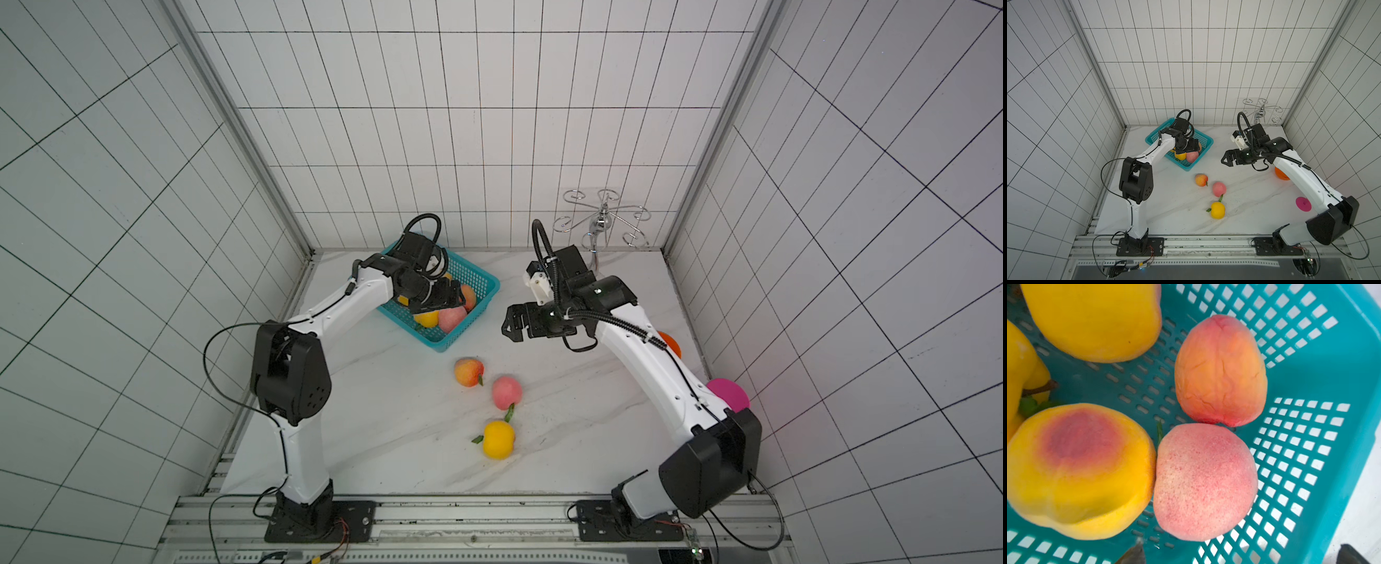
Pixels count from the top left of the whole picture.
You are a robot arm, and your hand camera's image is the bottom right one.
1. If I'm looking through this camera, how far away is the orange-pink peach seen at x=1219, y=369, in centimetres? Just the number.
13.2
2. What's the camera depth reading for the surface at x=1061, y=412, in centimetres? Just the number.
13.3
3. How far is it from the orange-pink peach seen at x=1219, y=369 over to the surface at x=1099, y=497, in centimetres? Just the number.
9.3
4. What is the depth value of the surface at x=1045, y=545, in centimetres? Just the number.
17.3
5. Distance of the surface at x=1041, y=362 from the lens, in centimetres? Just the number.
14.6
